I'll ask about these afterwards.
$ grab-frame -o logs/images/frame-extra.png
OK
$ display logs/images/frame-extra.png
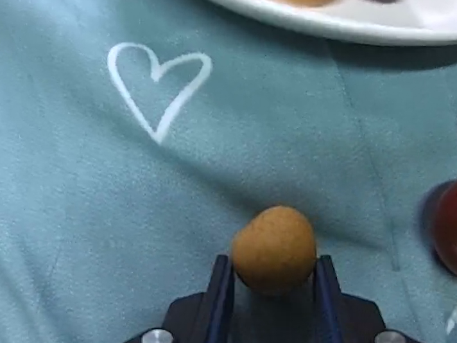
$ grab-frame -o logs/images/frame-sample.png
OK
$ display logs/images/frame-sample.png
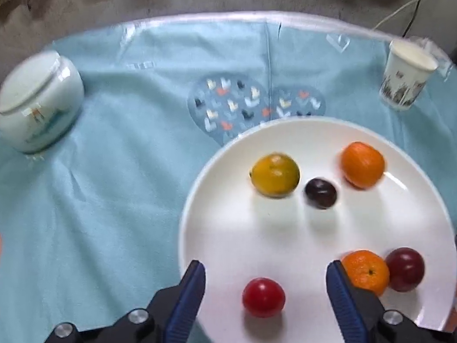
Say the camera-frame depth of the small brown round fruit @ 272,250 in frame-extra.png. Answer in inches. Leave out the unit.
4.3
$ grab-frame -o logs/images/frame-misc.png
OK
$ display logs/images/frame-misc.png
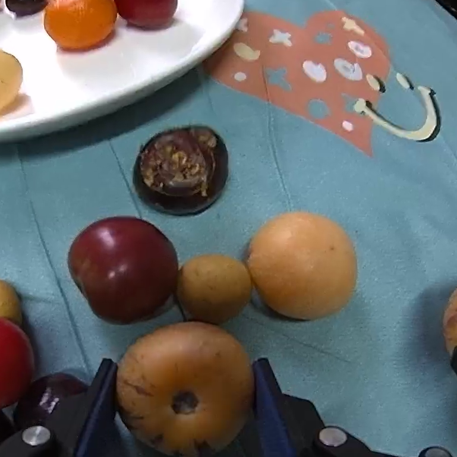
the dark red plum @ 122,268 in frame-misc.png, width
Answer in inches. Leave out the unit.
1.4
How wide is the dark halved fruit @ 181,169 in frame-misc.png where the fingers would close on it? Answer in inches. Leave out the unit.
1.6
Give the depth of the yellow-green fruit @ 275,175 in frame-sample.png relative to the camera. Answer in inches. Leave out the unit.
8.7
